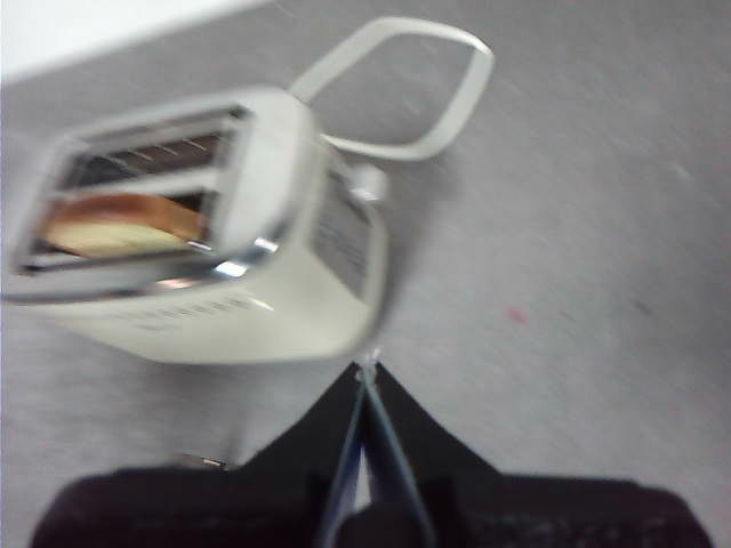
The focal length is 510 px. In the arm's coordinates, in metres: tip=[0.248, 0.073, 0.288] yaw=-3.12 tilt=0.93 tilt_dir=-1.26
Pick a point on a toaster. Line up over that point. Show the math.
Toaster: at (280, 274)
Where the gripper would land: (507, 491)
Offset right in the picture ≈ -0.100 m
Offset up in the picture ≈ 0.104 m
Picture right, in the arm's axes = (cos(yaw), sin(yaw)) = (cos(-3.12), sin(-3.12)) = (-1.000, -0.022)
Picture up, in the arm's axes = (-sin(yaw), cos(yaw)) = (0.022, -1.000)
Move = offset right × picture right + offset up × picture up = -0.100 × (-1.000, -0.022) + 0.104 × (0.022, -1.000) = (0.102, -0.102) m
Goal = tip + move = (0.248, 0.073) + (0.102, -0.102) = (0.350, -0.029) m
Length of the move = √(0.102² + (-0.102)²) = 0.144 m
Lined up to begin with (within 0.02 m)? 0.144 ≥ 0.02, so no
